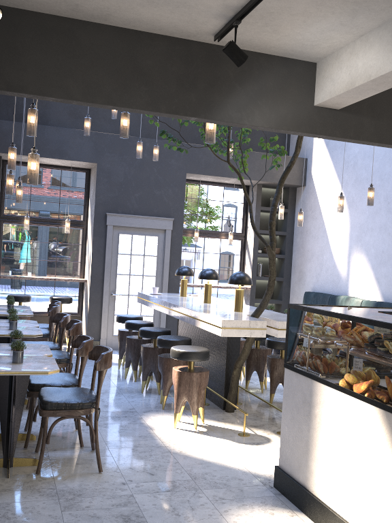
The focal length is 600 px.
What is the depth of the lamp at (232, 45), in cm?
353.3
